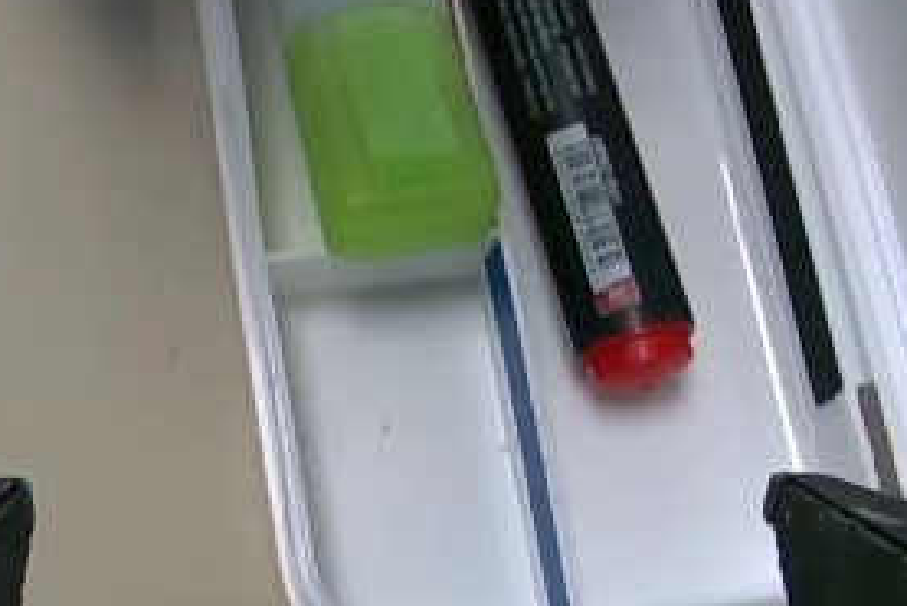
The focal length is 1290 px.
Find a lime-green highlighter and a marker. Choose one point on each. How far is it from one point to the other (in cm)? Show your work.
Lime-green highlighter: pixel (381, 99), depth ≈ 18.3 cm
Marker: pixel (571, 139), depth ≈ 19.5 cm
Offset in the image plane ≈ 3.0 cm
Depth offset = 19.5 - 18.3 = 1.2 cm
Straight-line distance = sqrt(offset in the image plane^2 + depth offset^2) = sqrt(3.0^2 + 1.2^2) = 3.2 cm
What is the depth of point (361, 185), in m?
0.18
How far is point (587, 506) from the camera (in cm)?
19.2
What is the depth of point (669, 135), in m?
0.21
